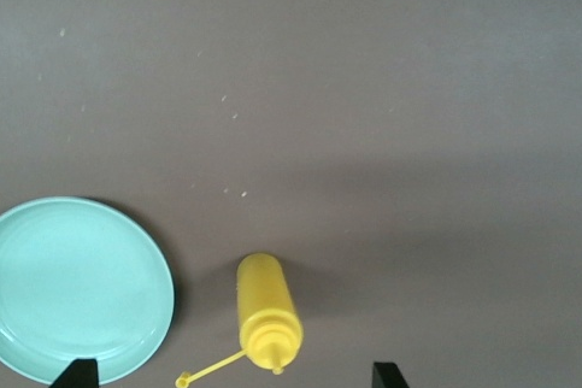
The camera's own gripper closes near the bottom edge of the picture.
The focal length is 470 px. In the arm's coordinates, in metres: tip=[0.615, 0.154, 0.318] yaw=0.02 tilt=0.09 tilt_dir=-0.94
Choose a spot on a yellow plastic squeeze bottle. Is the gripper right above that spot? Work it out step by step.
Yellow plastic squeeze bottle: at (271, 328)
Where the gripper would land: (241, 205)
Offset right in the image: about 0.021 m
Offset up in the image: about -0.065 m
Image right, in the arm's axes = (cos(yaw), sin(yaw)) = (cos(0.02), sin(0.02)) = (1.000, 0.020)
Image up, in the arm's axes = (-sin(yaw), cos(yaw)) = (-0.020, 1.000)
Move = offset right * image right + offset up * image up = 0.021 * (1.000, 0.020) + (-0.065) * (-0.020, 1.000) = (0.022, -0.065) m
Goal = tip + move = (0.615, 0.154) + (0.022, -0.065) = (0.637, 0.089) m
Length of the move = sqrt(0.022^2 + (-0.065)^2) = 0.069 m
Lined up (within 0.02 m)? 0.069 >= 0.02, so no
